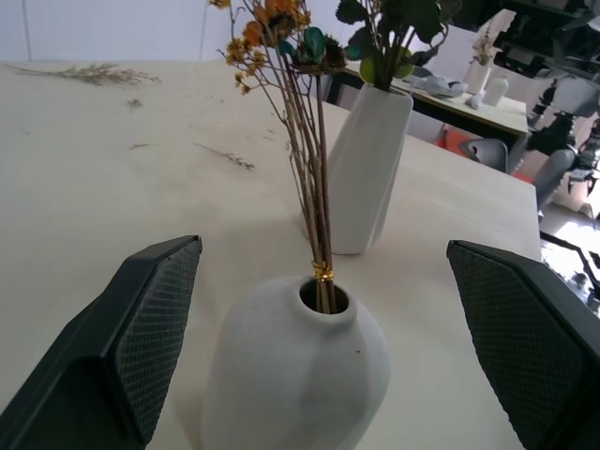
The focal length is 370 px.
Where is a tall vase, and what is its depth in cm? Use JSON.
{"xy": [298, 379], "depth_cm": 11.8}
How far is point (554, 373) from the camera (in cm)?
6.2
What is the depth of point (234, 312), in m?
0.139
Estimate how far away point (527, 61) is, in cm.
27.8
